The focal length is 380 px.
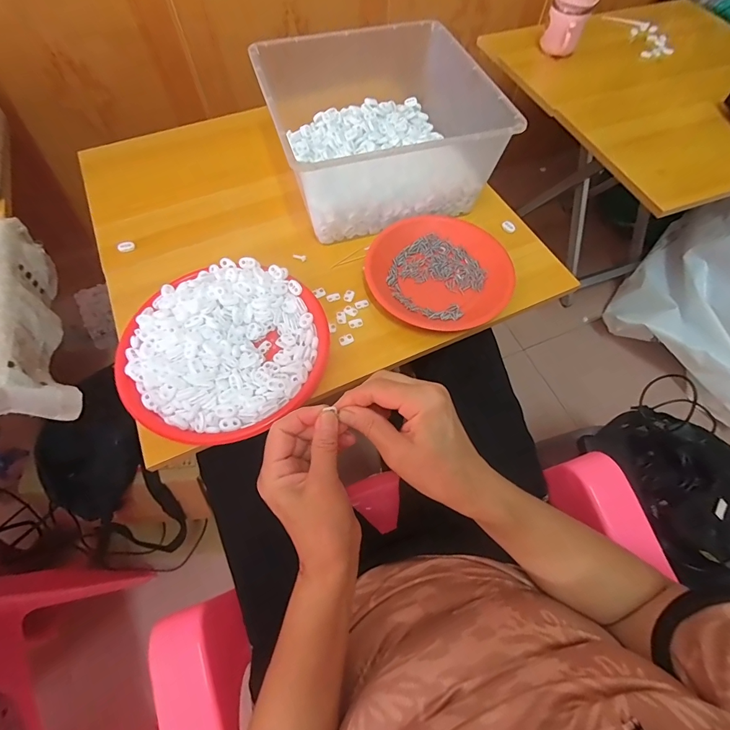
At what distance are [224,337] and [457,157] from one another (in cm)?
39.9

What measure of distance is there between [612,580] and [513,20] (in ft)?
3.78

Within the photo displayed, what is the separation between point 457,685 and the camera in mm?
267

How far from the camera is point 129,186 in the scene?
57.6 cm

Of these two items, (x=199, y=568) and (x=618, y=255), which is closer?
(x=199, y=568)

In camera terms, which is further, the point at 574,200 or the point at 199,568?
the point at 574,200

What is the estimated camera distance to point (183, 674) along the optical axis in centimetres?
32.9

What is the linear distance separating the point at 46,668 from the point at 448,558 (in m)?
0.76

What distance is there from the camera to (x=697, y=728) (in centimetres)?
20.0

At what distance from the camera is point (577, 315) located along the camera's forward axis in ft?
3.58

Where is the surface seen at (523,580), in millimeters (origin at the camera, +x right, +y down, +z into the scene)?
(148, 202, 358)

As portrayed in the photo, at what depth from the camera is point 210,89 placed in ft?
2.66

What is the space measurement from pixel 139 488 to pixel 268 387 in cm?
42.8

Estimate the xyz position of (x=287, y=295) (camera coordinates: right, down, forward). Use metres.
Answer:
(-0.099, -0.089, 0.488)

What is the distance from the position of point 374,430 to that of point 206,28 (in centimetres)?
87.4

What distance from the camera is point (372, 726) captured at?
271 mm

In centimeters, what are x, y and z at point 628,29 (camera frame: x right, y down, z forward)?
(57.2, -73.0, 83.2)

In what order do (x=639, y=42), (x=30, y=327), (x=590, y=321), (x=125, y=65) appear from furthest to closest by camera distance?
(x=590, y=321) → (x=639, y=42) → (x=125, y=65) → (x=30, y=327)

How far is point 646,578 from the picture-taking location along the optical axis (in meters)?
0.31

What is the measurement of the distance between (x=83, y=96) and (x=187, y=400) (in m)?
0.73

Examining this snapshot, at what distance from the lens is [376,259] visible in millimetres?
515

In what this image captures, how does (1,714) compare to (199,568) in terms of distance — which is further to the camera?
(199,568)

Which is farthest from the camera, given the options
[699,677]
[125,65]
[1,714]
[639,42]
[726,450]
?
[639,42]
